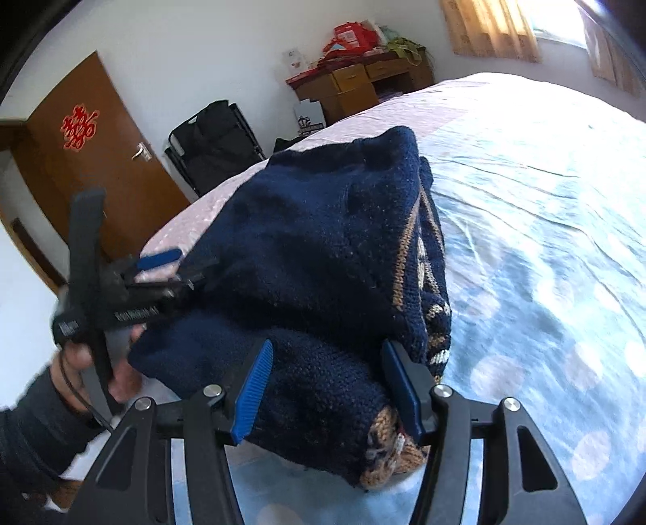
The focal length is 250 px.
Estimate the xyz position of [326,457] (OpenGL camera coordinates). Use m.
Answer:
(0.000, -0.082, -0.091)

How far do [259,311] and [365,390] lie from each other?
0.084 metres

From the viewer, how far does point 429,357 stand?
121 millimetres

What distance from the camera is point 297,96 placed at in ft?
5.449

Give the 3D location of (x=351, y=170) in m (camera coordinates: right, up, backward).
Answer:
(0.023, 0.100, -0.216)

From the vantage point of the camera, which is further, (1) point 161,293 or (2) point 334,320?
(1) point 161,293

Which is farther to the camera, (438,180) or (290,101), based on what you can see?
(290,101)

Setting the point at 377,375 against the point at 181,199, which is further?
the point at 181,199

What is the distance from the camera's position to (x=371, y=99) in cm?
143.1

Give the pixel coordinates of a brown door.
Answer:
[84,170]

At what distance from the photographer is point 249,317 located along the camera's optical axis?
0.154 m

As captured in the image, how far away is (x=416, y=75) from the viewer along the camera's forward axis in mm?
1459

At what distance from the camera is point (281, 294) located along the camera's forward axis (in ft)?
0.467

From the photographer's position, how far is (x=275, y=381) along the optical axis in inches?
4.67

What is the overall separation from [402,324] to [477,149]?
0.347 meters

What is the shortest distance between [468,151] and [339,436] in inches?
15.39

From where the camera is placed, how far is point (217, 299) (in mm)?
172

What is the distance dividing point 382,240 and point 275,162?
230 millimetres
